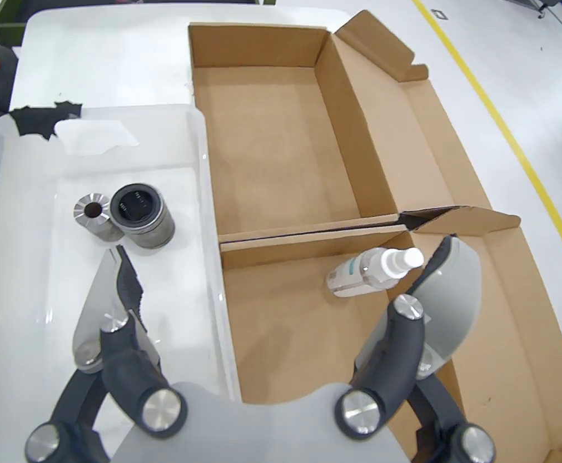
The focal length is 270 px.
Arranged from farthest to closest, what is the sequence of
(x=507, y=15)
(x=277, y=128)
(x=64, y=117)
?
1. (x=507, y=15)
2. (x=277, y=128)
3. (x=64, y=117)

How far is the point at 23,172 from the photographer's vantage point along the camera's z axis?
268 millimetres

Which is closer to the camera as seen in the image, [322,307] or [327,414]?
[327,414]

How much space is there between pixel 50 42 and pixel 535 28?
3826mm

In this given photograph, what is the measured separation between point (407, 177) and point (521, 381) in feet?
1.010

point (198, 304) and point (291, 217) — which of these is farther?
point (291, 217)

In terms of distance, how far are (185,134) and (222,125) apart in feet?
0.312

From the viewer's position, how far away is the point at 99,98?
365 millimetres

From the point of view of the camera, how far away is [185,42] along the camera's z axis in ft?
1.399

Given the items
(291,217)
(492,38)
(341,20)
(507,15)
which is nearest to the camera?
(291,217)

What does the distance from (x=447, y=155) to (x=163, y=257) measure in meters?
0.499

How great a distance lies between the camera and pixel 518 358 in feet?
1.146

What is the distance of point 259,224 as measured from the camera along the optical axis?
34.4 centimetres

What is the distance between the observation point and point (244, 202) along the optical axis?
35.0cm

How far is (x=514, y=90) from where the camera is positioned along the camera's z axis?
1.741m

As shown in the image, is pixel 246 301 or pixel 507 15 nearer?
pixel 246 301

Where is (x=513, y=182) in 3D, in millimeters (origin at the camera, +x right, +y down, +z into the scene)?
(1252, -261, 1387)

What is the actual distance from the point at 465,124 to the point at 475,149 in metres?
0.174

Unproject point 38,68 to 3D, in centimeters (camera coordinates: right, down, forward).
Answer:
(-36.9, -24.8, 36.3)

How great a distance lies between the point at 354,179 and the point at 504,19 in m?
3.179

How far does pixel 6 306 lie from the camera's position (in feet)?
0.718

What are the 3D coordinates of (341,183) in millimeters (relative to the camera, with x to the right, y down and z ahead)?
(86, -70, 388)

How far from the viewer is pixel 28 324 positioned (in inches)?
9.78
